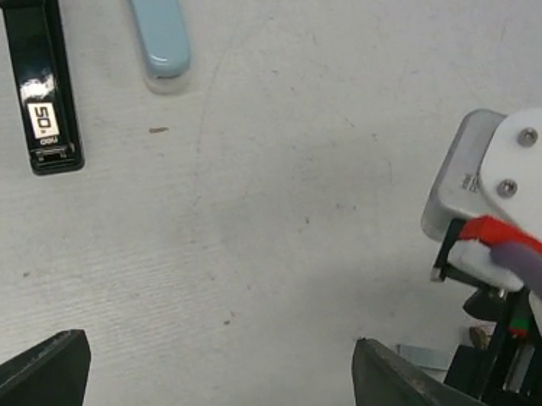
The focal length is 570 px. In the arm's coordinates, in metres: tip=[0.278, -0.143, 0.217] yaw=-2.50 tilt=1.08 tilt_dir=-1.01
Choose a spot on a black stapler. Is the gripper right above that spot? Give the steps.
Black stapler: at (33, 55)
Spot straight below the gripper: (180, 373)
Gap right in the picture ~ -0.091 m
Gap up in the picture ~ 0.175 m
Picture right, in the arm's axes = (cos(yaw), sin(yaw)) = (cos(-2.50), sin(-2.50)) = (-0.801, -0.598)
Picture up, in the arm's axes = (-sin(yaw), cos(yaw)) = (0.598, -0.801)
Move = gap right * picture right + gap up * picture up = -0.091 * (-0.801, -0.598) + 0.175 * (0.598, -0.801) = (0.178, -0.086) m
Goal = tip + move = (0.278, -0.143) + (0.178, -0.086) = (0.456, -0.229) m
Distance to move = sqrt(0.178**2 + (-0.086)**2) = 0.198 m
Lined up (within 0.02 m)? 0.198 >= 0.02, so no
